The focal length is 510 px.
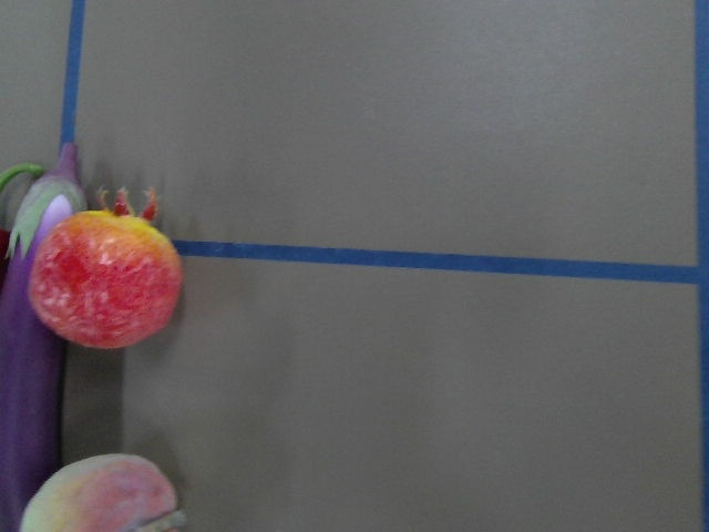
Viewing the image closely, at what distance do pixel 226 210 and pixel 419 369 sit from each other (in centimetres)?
15.4

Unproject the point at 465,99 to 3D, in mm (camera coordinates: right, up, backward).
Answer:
(67, 100, -309)

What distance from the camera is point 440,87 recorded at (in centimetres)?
31.2

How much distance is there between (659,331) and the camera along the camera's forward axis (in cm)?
28.8

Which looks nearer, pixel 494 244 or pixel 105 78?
pixel 494 244

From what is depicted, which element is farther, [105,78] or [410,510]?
[105,78]

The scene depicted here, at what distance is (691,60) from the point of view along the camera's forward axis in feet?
0.974

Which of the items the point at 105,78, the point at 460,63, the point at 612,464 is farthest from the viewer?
the point at 105,78

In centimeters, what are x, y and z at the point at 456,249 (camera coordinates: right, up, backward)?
(6.1, 0.8, -30.4)

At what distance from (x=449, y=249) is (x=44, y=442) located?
0.866 feet

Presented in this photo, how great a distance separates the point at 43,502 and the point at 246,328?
0.135 m

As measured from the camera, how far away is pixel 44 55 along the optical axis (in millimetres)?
343

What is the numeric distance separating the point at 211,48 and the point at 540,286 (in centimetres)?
25.4

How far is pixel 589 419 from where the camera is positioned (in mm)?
289

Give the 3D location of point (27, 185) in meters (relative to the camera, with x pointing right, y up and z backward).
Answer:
(-0.215, 0.051, -0.334)

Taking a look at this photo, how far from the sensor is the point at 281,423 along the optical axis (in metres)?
0.308

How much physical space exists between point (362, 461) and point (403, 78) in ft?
0.763

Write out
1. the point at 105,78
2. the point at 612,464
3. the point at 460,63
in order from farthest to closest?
the point at 105,78 > the point at 460,63 > the point at 612,464

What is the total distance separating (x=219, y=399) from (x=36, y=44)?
0.884 feet

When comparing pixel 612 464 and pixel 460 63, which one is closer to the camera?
pixel 612 464

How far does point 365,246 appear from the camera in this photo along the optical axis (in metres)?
0.309

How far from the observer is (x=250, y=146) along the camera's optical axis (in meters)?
0.322

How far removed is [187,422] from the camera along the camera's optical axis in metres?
0.314
